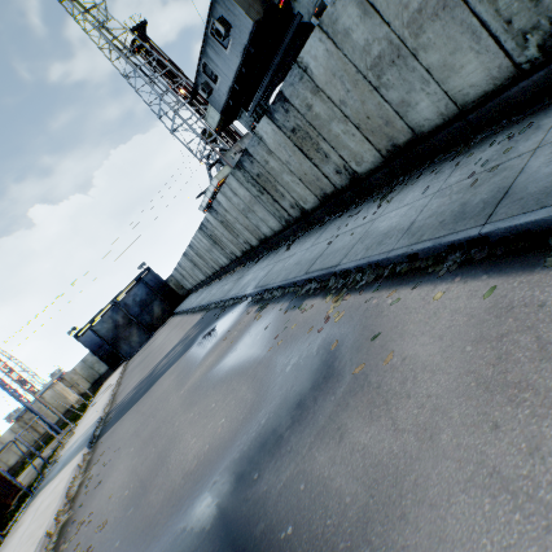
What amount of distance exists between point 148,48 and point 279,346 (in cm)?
4856

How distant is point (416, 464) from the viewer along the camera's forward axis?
2923mm

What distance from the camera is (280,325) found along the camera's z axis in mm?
8615

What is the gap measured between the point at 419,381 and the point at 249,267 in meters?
17.6

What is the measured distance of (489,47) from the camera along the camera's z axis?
554 cm

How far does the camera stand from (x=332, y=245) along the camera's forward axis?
950 centimetres

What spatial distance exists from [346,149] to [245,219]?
30.3ft

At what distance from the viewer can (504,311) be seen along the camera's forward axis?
3.31 meters

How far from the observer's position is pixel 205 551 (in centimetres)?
440

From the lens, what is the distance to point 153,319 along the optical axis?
5189cm

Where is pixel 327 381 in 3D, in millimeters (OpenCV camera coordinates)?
(627, 1244, 5007)

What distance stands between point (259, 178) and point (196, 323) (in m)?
10.7

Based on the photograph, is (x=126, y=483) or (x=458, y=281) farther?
(x=126, y=483)

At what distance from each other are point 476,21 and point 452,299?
419cm

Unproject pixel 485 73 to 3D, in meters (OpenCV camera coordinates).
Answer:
(3.20, -3.10, 5.88)

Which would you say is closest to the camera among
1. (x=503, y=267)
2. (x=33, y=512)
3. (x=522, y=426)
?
(x=522, y=426)

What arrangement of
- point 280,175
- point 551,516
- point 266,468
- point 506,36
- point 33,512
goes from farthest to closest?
point 33,512, point 280,175, point 506,36, point 266,468, point 551,516

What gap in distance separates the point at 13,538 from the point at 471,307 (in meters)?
15.5

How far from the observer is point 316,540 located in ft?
10.5

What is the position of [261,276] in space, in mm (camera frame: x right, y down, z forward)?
(-484, -17, 14979)

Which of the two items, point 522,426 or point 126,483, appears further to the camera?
point 126,483

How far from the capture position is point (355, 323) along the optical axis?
5.61 m
